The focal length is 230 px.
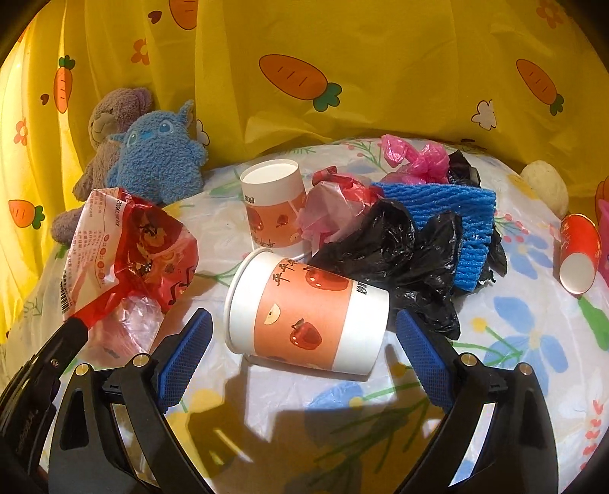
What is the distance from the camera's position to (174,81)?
0.32 metres

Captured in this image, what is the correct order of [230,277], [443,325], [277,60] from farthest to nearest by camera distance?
[277,60]
[230,277]
[443,325]

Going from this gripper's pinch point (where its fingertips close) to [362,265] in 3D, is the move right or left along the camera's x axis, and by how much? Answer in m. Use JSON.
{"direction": "right", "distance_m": 0.035}

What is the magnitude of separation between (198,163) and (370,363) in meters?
0.40

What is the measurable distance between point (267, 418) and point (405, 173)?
0.753 ft

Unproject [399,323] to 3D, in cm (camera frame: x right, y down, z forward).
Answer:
(4.8, 3.7, 10.5)

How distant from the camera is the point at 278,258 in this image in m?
0.13

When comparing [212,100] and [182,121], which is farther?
[182,121]

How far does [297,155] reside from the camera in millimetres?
393

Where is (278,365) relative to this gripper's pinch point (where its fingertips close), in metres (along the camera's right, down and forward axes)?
(-0.018, 0.044, 0.017)

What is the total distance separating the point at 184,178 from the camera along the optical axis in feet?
1.12

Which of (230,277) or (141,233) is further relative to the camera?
(230,277)

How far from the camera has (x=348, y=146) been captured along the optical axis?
0.38 metres

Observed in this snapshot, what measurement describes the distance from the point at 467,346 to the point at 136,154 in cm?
49.1

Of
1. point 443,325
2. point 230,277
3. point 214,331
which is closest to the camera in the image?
point 443,325

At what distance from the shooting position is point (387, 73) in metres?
0.29

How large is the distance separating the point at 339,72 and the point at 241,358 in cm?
45.2

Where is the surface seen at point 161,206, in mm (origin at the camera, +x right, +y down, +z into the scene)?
(-251, -75, 362)

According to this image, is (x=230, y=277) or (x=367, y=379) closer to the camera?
(x=367, y=379)

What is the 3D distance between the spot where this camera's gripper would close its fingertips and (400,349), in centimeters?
7.4

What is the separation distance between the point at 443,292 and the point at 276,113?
0.41 m

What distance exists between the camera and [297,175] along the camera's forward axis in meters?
0.19

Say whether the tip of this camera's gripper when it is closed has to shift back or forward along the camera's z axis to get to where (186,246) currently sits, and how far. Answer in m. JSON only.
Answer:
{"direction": "forward", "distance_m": 0.042}

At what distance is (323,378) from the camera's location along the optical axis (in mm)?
135

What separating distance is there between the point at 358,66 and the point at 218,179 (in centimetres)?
32.1

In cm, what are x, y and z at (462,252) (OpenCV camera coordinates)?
(11.0, 0.2, 13.5)

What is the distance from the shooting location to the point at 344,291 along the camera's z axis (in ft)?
0.39
